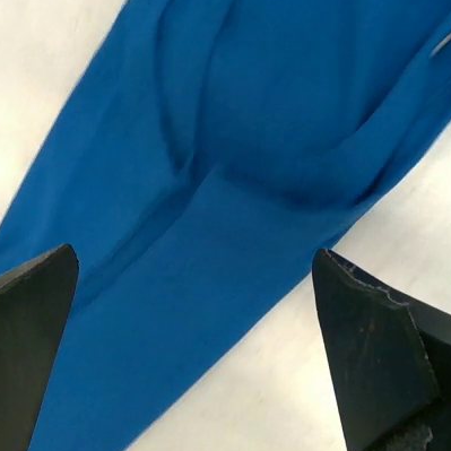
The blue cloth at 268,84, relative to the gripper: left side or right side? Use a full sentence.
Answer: With the gripper as reference, the blue cloth at 268,84 sits to the right.
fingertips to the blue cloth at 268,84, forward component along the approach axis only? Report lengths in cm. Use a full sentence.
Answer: Along the gripper's pointing direction, the blue cloth at 268,84 lies ahead of the fingertips by 14.6 cm.
